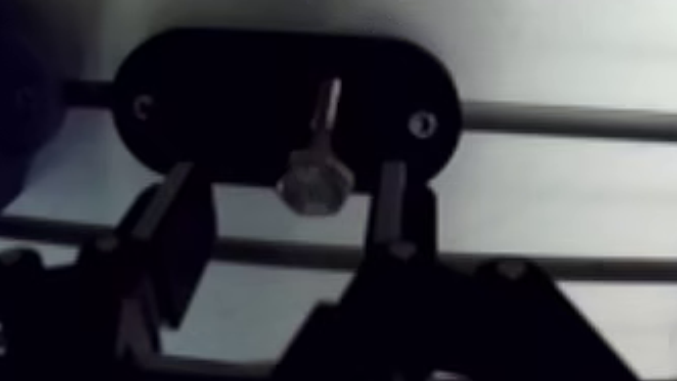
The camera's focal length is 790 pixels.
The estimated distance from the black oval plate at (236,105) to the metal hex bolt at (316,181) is 5.2 cm.
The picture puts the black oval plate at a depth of 22.2 cm.
